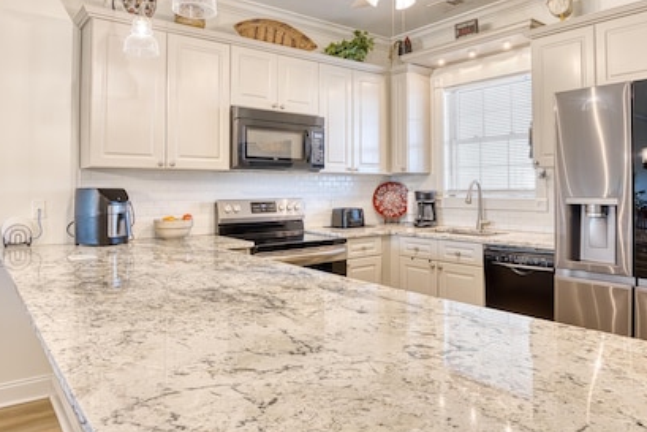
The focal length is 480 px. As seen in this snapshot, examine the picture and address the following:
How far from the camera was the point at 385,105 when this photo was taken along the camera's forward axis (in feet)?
14.0

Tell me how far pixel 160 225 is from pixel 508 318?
2.58m

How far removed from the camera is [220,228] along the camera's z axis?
143 inches

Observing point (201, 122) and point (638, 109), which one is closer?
point (638, 109)

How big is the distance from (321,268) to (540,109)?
1.87 m

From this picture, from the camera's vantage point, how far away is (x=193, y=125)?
326 cm

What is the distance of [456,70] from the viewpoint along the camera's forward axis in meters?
4.07

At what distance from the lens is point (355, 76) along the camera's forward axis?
13.2 feet

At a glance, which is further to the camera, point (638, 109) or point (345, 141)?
point (345, 141)

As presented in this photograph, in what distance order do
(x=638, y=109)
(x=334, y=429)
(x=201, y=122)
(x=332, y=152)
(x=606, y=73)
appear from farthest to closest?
(x=332, y=152)
(x=201, y=122)
(x=606, y=73)
(x=638, y=109)
(x=334, y=429)

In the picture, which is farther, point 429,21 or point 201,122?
point 429,21

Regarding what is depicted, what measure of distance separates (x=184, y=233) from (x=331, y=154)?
131 cm

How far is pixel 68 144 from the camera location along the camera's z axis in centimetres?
312

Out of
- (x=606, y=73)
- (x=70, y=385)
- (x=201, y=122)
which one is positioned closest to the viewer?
(x=70, y=385)

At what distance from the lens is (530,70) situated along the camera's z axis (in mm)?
3404

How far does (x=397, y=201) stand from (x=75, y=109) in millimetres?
2692

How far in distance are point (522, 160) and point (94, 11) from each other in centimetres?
309

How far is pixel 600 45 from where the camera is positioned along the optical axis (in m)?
2.76

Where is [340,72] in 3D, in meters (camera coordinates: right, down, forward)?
(0.15, -1.19, 3.93)

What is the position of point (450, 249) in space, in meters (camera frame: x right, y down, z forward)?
(0.90, 0.23, 3.37)

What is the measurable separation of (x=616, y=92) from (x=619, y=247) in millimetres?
731

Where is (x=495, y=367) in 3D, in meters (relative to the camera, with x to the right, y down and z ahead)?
(0.30, 0.26, 0.85)

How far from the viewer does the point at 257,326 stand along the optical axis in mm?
1137
